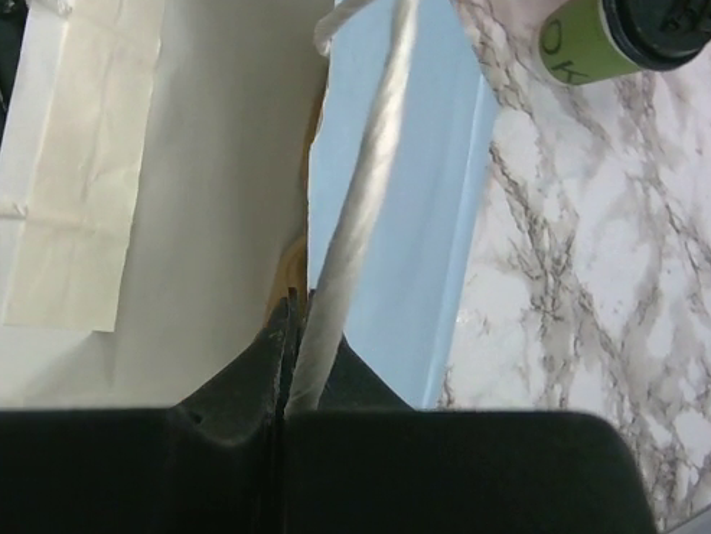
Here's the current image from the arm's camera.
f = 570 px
Is the gap between the camera and pixel (629, 15) smaller than 49 centimetres?
yes
What's the as-the-crow-flies distance from pixel (623, 339) to pixel (492, 326)? In centimeters, please.
13.6
In this picture, how far from the camera is pixel (525, 374)? In centimeters, please.
49.6
Range to pixel (623, 339)? In centimeters, please.
52.6
